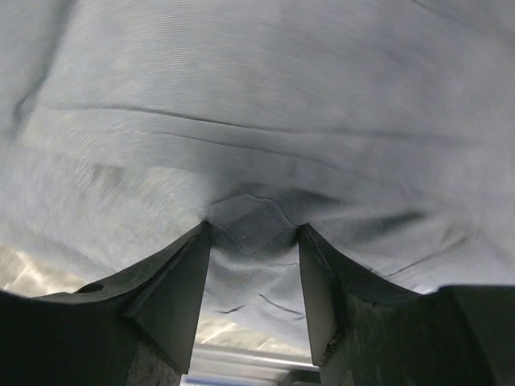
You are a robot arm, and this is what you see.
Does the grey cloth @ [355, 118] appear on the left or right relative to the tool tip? Right for the grey cloth @ [355, 118].
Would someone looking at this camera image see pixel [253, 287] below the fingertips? Yes.
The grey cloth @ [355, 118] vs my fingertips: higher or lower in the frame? In the frame, the grey cloth @ [355, 118] appears higher than the fingertips.
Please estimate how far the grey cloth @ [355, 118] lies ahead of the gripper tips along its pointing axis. 9 millimeters more.
